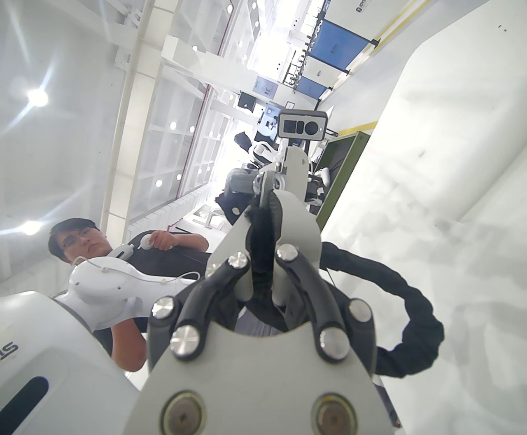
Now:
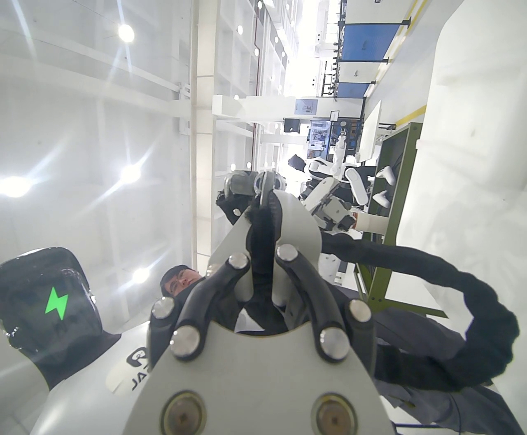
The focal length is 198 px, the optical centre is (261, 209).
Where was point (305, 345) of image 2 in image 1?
on the gripper
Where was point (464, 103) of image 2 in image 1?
[421, 122]
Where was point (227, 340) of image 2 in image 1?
on the gripper
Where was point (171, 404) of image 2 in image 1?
on the gripper
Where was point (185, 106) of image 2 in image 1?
[129, 35]
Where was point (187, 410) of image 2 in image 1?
on the gripper
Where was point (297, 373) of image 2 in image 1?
on the gripper
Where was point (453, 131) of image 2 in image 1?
[402, 147]
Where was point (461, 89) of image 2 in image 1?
[422, 108]
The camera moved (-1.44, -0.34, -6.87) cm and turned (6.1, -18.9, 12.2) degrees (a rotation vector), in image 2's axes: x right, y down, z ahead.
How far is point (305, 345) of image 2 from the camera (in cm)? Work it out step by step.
Same point in image 1: it moves with the camera, so can't triangulate
Estimated depth: about 6.0 cm
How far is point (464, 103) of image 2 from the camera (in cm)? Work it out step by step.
Same point in image 1: (421, 122)
Lens distortion: too large to triangulate
Estimated depth: about 31.0 cm
